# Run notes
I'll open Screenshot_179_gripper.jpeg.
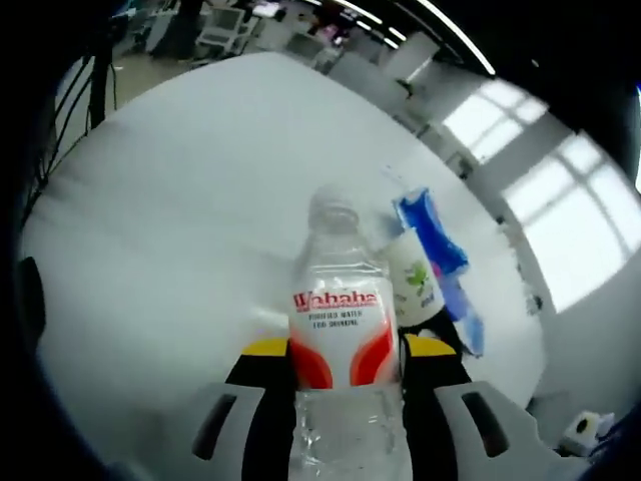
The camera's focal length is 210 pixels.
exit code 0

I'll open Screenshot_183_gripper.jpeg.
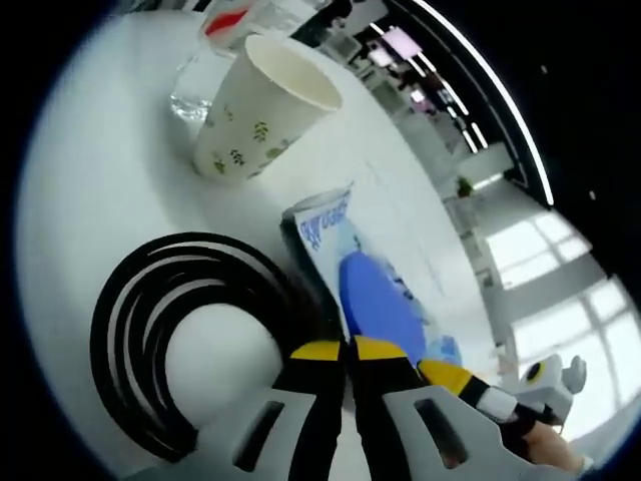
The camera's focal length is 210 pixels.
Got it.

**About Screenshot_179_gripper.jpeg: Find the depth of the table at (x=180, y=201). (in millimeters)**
approximately 147 millimeters

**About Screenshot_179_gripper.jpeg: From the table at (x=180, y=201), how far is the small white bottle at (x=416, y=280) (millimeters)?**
approximately 234 millimeters

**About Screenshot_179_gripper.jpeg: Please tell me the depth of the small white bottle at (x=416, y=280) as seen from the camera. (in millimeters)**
approximately 196 millimeters

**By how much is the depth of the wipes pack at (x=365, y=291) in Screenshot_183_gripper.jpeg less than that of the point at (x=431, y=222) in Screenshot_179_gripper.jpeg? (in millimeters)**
138 millimeters

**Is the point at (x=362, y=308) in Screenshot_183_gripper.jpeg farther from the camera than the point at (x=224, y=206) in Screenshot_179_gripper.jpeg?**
no

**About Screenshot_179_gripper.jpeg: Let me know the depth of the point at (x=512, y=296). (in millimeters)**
approximately 666 millimeters

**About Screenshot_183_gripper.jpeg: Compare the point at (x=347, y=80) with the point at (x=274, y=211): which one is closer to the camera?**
the point at (x=274, y=211)

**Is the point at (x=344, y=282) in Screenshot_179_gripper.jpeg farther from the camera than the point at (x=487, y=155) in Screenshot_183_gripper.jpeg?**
no

